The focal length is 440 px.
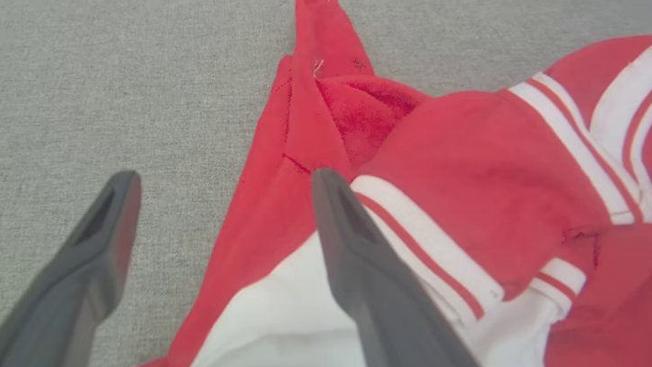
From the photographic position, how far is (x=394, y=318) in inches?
2.89

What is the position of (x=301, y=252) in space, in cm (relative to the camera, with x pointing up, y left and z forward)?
(-2.5, 1.0, 16.3)

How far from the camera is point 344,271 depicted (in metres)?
0.086

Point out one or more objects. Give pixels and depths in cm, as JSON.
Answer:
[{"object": "garment", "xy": [479, 167], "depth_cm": 17.7}]

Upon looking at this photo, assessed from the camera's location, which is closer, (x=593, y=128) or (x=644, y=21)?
(x=593, y=128)

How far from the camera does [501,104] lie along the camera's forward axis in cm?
19.8

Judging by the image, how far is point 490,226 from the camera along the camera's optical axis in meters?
0.167

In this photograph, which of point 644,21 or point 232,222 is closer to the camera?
point 232,222

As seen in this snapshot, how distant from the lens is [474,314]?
0.151 meters

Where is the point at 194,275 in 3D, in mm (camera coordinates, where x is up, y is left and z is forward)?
(-40, 58, 188)

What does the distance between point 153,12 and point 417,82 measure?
7.14 inches

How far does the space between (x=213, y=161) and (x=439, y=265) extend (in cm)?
11.8

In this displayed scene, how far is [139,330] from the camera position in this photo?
173 mm

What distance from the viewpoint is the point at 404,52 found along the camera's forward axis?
28.1 cm

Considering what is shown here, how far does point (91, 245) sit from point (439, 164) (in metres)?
0.134

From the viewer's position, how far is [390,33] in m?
0.291

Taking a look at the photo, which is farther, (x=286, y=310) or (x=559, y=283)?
(x=559, y=283)

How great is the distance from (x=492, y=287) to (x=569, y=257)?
41 millimetres
